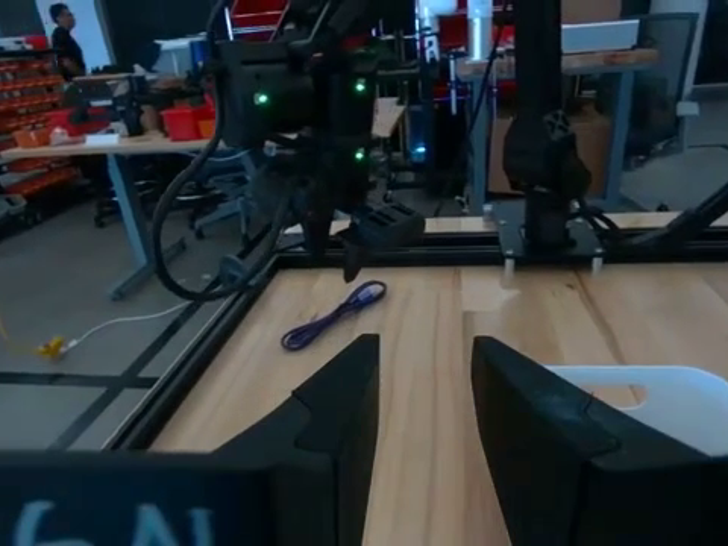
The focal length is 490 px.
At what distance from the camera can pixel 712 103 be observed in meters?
4.754

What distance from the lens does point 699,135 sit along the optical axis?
3.727 meters

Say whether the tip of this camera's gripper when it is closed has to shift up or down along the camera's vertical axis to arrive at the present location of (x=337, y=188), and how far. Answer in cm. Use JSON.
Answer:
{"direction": "up", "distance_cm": 9.2}

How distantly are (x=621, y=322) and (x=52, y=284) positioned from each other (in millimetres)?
3096

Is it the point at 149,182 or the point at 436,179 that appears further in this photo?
the point at 149,182

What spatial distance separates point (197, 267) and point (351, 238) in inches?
101.37

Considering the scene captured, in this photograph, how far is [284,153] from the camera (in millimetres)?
407

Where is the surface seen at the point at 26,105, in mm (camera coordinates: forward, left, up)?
(3837, 2556, 1272)

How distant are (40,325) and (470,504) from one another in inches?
104.05

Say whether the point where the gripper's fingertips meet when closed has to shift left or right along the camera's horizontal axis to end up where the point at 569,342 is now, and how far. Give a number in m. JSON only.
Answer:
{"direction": "right", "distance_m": 0.182}

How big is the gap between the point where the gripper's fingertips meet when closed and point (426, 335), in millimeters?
389

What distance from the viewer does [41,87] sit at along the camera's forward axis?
3.939 meters

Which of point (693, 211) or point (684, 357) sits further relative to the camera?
point (693, 211)

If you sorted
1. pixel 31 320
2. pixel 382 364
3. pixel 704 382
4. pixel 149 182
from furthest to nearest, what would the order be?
pixel 149 182 → pixel 31 320 → pixel 382 364 → pixel 704 382

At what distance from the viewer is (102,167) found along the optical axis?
13.074 feet

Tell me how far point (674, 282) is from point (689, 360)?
14.6 cm

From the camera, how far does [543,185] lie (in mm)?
569

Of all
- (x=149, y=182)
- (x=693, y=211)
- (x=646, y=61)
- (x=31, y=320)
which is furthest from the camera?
(x=149, y=182)

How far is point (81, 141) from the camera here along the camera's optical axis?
2313 mm

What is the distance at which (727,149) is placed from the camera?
3275mm

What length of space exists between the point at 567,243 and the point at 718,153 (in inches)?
138.07

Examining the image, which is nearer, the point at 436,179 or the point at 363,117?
the point at 363,117

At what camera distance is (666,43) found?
2.196m

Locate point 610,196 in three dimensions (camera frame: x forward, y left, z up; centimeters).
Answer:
(206.1, -106.4, 33.1)

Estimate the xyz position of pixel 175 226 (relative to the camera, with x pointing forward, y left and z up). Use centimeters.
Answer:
(349.7, 131.4, 32.3)

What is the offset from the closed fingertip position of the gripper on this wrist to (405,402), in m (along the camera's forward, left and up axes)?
(0.301, -0.019, -0.089)

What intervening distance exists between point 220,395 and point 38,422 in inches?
67.15
